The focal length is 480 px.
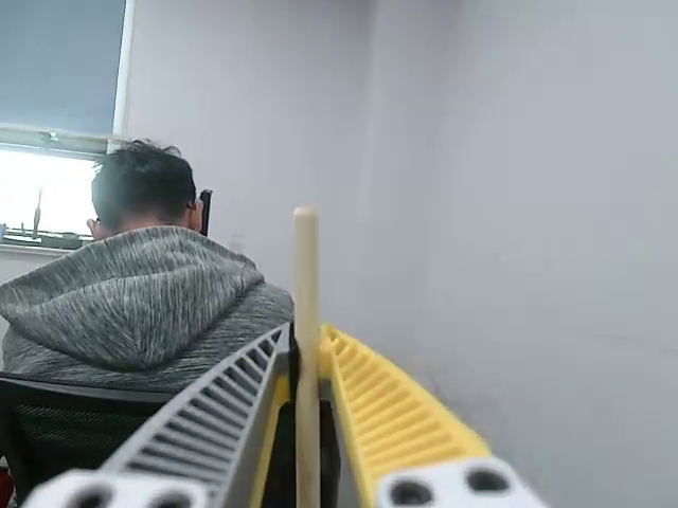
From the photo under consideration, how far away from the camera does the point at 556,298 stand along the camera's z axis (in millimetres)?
1105

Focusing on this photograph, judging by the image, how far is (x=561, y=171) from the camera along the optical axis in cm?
110.7

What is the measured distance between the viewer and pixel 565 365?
1.076 meters

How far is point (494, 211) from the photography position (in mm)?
1354

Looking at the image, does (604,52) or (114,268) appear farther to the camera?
(604,52)

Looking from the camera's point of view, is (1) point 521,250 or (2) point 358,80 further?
(2) point 358,80

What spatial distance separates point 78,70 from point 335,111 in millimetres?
958

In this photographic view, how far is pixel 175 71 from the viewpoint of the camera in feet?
5.855

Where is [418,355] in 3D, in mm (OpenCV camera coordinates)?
(329, 383, 1727)

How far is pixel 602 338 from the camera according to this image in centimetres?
97.7

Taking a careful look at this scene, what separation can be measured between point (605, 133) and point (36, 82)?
6.022ft

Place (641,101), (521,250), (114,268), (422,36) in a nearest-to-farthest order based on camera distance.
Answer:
1. (114,268)
2. (641,101)
3. (521,250)
4. (422,36)

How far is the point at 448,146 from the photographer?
161.4 centimetres

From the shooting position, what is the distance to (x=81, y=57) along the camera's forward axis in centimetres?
177.5

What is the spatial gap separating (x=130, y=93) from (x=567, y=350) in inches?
64.24

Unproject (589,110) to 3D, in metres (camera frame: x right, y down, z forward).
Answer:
(0.563, -0.296, 1.037)

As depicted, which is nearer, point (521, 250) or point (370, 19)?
point (521, 250)

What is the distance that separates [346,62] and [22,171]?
50.39 inches

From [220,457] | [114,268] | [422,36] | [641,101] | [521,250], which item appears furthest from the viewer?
[422,36]

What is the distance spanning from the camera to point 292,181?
1.861m

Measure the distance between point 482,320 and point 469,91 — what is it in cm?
70.5

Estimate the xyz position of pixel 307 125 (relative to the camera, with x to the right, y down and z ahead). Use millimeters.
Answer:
(-77, -480, 1873)

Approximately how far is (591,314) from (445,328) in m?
0.626
